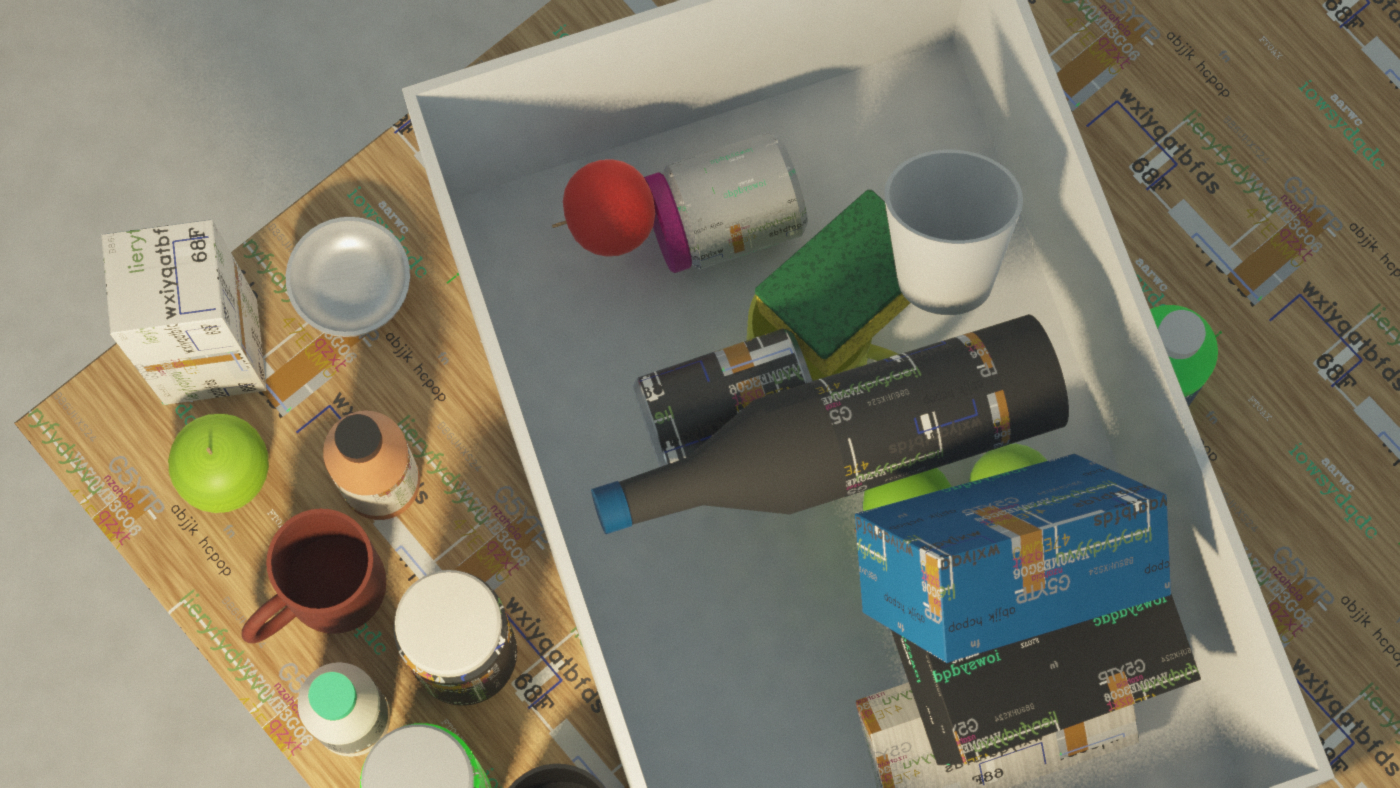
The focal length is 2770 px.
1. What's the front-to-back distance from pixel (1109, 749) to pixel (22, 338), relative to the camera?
Roughly 0.94 meters.
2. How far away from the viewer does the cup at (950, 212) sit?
Looks like 1.81 meters.
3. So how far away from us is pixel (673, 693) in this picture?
Somewhere near 1.89 meters.
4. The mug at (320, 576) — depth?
Estimated at 1.91 meters.
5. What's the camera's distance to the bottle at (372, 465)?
Its depth is about 1.82 meters.
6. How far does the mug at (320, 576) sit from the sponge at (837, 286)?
Just about 0.41 meters.
